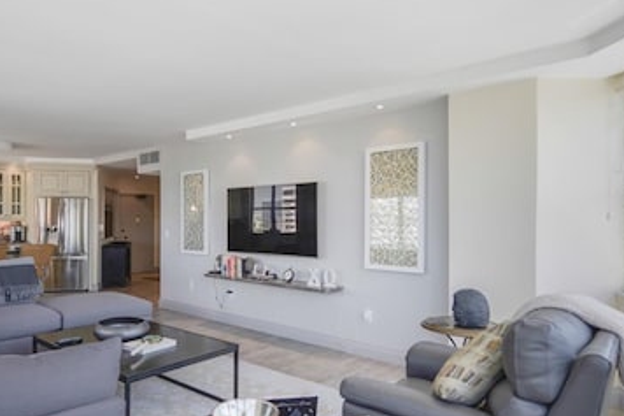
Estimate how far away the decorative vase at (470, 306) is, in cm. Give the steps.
Edge pixels: (470, 287), (470, 329)
Physical size ≈ 27.4 cm
Size in pixels = 329 − 287 = 42 px
Focal length ≈ 460 px
Depth = focal length × physical size ÷ size in pixels = 460 × 27.4 ÷ 42 = 300.1 cm
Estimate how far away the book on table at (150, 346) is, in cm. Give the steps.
Edge pixels: (124, 351), (175, 339)
Physical size ≈ 36.0 cm
Size in pixels = √((175 − 124)² + (351 − 339)²) = 52 px
Depth = focal length × physical size ÷ size in pixels = 460 × 36.0 ÷ 52 = 318.5 cm
